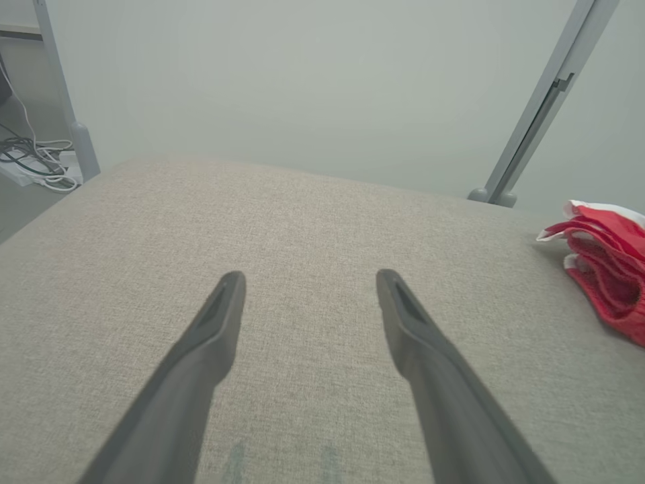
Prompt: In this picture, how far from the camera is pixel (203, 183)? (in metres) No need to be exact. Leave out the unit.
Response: 0.38

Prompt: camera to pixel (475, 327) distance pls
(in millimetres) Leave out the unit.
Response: 244

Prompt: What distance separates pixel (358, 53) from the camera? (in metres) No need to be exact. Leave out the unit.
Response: 0.64

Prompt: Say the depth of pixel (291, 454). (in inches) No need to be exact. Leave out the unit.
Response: 6

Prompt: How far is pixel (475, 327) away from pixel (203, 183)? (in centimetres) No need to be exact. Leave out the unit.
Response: 31

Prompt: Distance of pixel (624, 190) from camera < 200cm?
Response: yes

